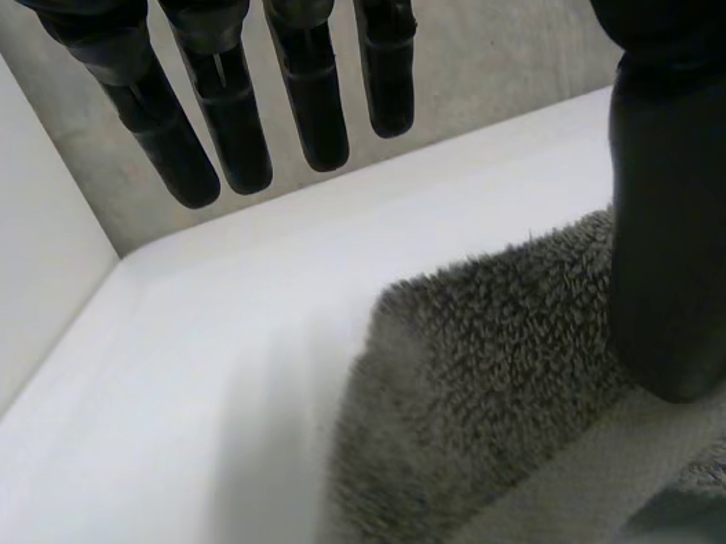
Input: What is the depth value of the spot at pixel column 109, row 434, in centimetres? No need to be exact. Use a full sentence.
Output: The z-distance from the camera to the spot at pixel column 109, row 434 is 30 cm.
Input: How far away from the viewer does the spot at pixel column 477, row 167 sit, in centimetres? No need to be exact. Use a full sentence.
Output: Relative to the camera, the spot at pixel column 477, row 167 sits at a depth of 51 cm.
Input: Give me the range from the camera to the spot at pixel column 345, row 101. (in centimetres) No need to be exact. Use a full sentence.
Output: The spot at pixel column 345, row 101 sits 62 cm from the camera.
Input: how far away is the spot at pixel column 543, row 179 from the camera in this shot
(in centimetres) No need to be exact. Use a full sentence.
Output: Looking through the camera, the spot at pixel column 543, row 179 is about 43 cm away.
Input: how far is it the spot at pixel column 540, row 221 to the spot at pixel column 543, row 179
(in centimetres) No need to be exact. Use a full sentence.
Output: A string stretched from the spot at pixel column 540, row 221 to the spot at pixel column 543, row 179 would measure 8 cm.
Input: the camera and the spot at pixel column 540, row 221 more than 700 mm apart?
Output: No
